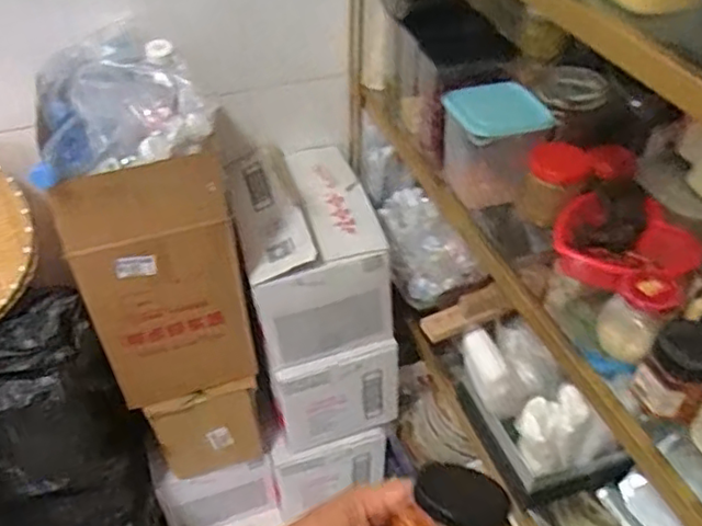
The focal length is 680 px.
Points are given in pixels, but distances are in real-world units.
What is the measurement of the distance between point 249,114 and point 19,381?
65.9 cm

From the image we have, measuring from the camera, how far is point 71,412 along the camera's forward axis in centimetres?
112.0

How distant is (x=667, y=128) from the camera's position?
38.43 inches

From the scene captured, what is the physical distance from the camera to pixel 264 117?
137.7 centimetres

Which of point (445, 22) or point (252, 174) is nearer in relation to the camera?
point (445, 22)

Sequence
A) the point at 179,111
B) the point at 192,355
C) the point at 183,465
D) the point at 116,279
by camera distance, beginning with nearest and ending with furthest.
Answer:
the point at 179,111 → the point at 116,279 → the point at 192,355 → the point at 183,465

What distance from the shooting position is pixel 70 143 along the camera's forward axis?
0.955 metres

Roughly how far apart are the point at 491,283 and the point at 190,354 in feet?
1.819

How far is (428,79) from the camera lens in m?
1.085

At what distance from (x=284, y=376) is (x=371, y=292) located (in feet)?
0.780

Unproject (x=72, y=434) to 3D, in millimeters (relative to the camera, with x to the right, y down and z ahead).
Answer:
(-470, 290, 1132)

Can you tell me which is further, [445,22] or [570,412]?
[445,22]

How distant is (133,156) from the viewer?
951mm

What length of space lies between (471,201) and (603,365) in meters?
0.324

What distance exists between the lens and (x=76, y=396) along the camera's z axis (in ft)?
3.670

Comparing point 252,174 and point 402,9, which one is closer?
point 402,9

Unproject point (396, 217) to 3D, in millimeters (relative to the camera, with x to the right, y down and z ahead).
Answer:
(91, -92, 1372)

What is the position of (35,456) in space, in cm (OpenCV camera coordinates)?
(-52.3, 32.1, 110.8)

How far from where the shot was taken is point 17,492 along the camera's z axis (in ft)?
3.642

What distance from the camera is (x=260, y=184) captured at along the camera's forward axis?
1.295 m

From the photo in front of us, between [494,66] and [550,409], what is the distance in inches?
20.33

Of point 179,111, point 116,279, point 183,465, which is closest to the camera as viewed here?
point 179,111

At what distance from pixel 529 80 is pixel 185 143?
523mm
